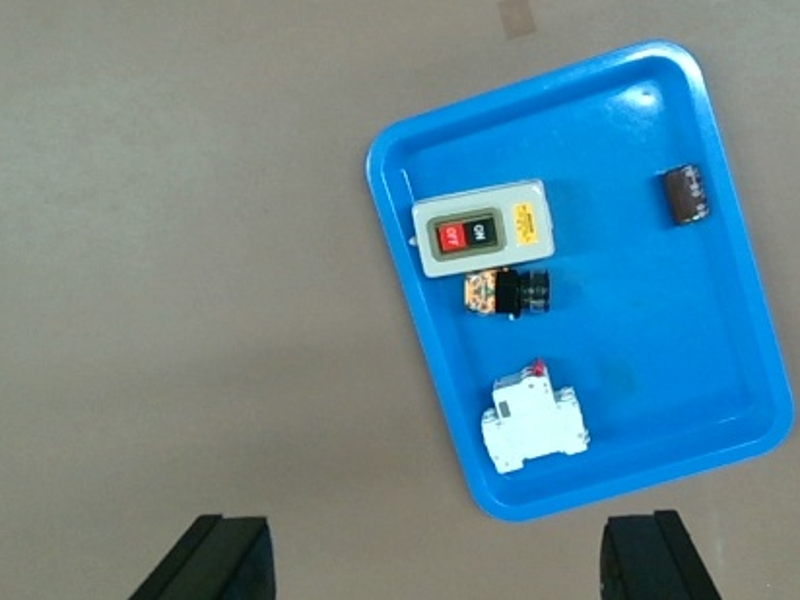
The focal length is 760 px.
| the blue tray at <659, 329> - width (centimeters) | 26.3 |
| camera-to-blue tray at <659, 329> distance (centimeters) | 61.1 |
